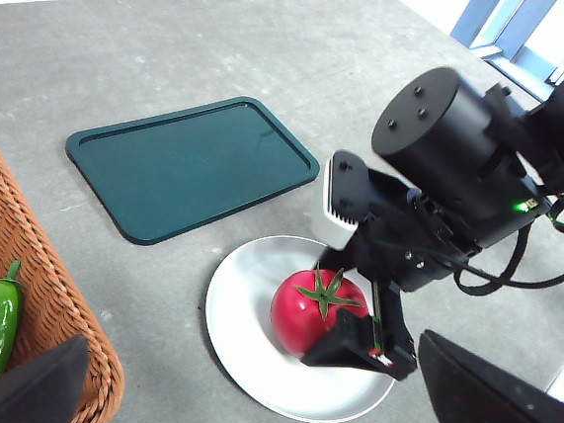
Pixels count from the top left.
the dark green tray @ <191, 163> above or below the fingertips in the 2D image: Above.
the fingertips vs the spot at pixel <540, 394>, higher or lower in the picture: Higher.
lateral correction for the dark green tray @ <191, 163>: Left.
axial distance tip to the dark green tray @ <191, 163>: 42cm.
